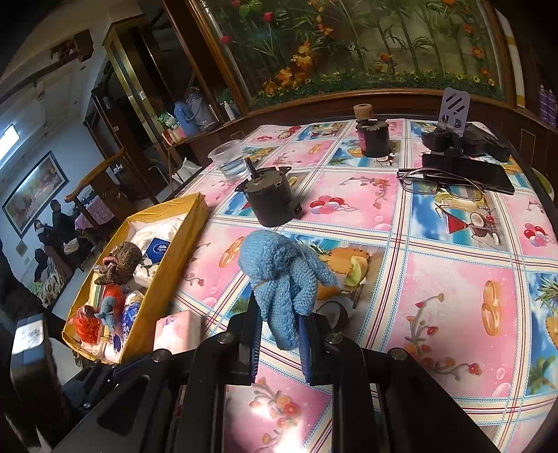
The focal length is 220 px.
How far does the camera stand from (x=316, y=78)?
3.381 ft

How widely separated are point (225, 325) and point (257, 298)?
126mm

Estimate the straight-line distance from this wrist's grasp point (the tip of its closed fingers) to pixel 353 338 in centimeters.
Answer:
7.7

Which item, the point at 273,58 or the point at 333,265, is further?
the point at 273,58

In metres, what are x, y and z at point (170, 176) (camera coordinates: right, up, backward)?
(-1.160, 0.716, -2.095)

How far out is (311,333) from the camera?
8.3 cm

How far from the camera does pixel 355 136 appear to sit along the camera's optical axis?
0.42 meters

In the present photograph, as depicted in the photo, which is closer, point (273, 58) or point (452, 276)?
point (452, 276)

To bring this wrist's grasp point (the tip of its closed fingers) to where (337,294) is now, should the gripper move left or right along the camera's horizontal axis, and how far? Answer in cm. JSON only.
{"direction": "right", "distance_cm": 5.5}

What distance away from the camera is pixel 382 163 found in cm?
30.8

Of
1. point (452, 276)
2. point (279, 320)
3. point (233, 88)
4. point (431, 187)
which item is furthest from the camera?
point (233, 88)

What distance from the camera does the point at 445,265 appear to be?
15.6 cm

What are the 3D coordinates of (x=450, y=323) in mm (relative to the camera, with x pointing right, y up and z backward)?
(141, -67, -120)

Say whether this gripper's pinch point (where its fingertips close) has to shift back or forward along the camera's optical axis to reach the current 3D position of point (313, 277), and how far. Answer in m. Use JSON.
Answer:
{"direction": "back", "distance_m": 0.030}

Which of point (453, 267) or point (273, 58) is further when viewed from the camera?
point (273, 58)

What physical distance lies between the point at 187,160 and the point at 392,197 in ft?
7.09

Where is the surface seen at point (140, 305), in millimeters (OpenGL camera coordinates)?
(-164, -79, -213)

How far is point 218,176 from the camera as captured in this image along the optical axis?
503 millimetres

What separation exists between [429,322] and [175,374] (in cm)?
17.6

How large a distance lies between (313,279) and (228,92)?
1.75 meters

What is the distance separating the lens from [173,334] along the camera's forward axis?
0.18 meters

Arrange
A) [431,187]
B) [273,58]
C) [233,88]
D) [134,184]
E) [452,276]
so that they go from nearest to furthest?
[452,276] → [431,187] → [273,58] → [233,88] → [134,184]

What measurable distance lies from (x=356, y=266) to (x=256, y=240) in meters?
0.13

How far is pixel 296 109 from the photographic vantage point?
118.7 centimetres

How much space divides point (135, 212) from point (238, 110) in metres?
1.07

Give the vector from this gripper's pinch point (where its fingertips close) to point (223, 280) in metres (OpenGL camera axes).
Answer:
(-0.064, -0.011, -0.119)

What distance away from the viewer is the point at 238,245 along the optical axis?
0.940 ft
